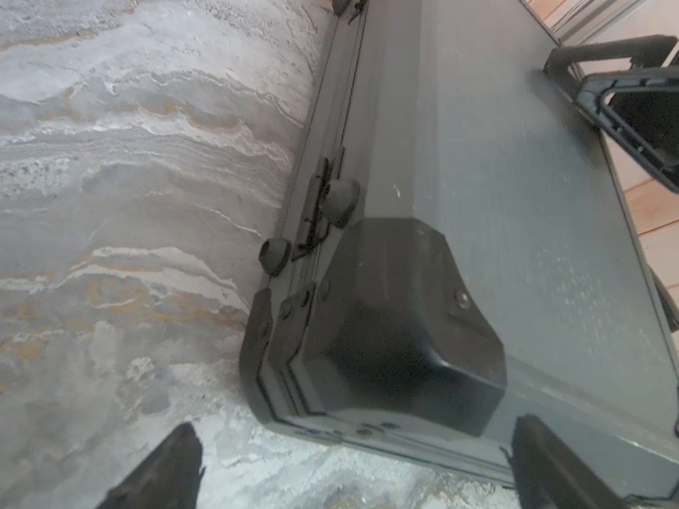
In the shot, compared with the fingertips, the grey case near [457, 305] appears higher.
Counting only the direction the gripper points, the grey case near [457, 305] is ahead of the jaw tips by 1.0 in.
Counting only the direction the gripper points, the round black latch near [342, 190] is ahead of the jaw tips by 2.2 in.
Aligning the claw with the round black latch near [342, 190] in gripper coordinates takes 0.2 in to the left and 1.5 in up.
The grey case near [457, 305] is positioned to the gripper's right.
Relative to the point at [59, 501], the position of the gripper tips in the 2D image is higher.
